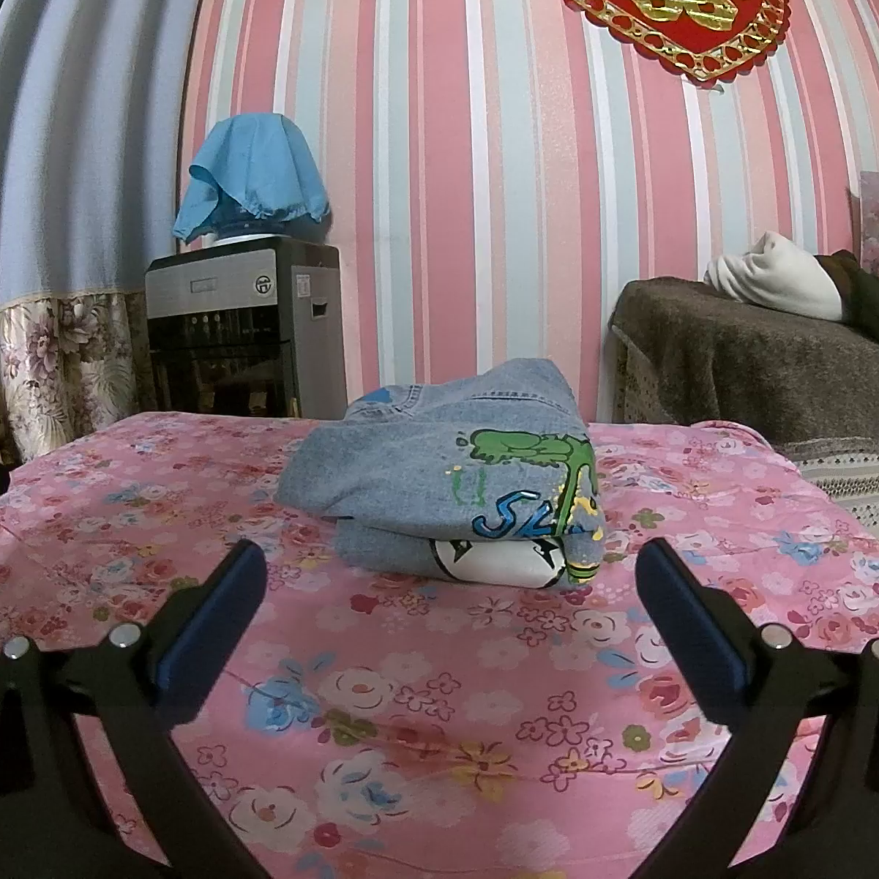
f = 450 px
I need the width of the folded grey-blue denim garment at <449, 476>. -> ~211 mm
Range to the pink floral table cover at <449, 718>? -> ~172 mm
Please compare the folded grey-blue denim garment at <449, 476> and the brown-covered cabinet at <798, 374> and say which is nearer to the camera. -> the folded grey-blue denim garment
